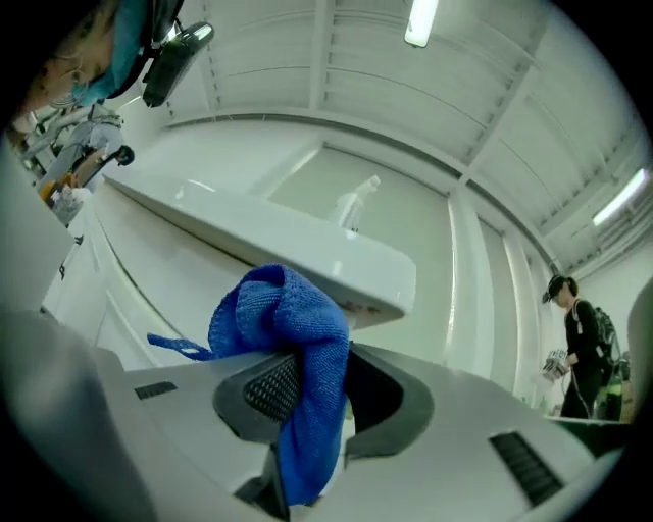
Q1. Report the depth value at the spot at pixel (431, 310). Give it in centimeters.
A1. I'd say 91.3 centimeters.

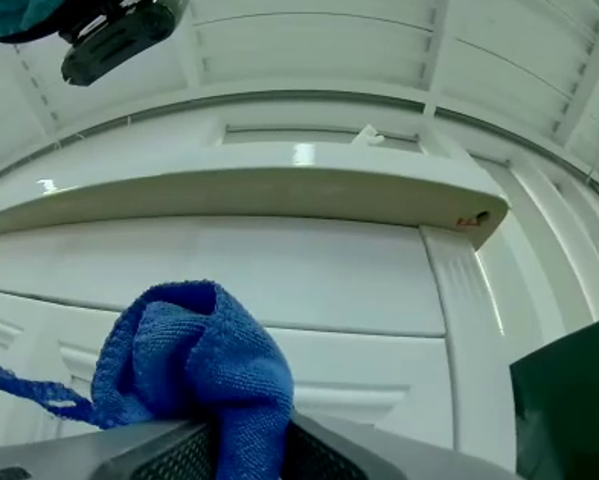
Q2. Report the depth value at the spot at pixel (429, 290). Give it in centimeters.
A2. I'd say 15.6 centimeters.

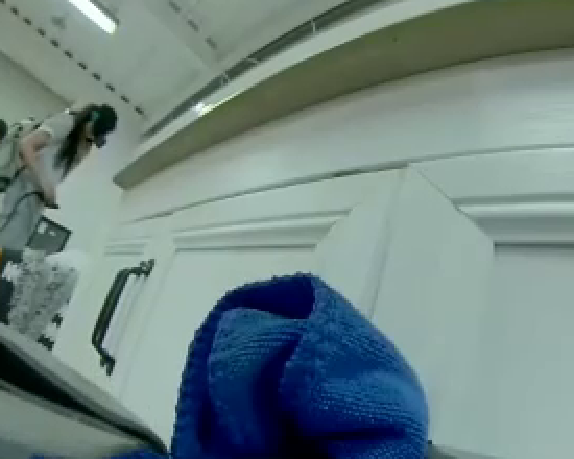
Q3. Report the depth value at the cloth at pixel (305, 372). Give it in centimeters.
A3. I'd say 7.7 centimeters.

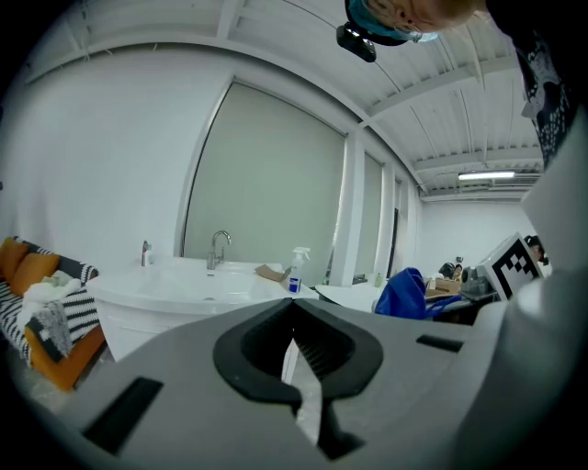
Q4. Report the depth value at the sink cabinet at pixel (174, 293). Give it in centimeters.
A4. I'd say 42.7 centimeters.

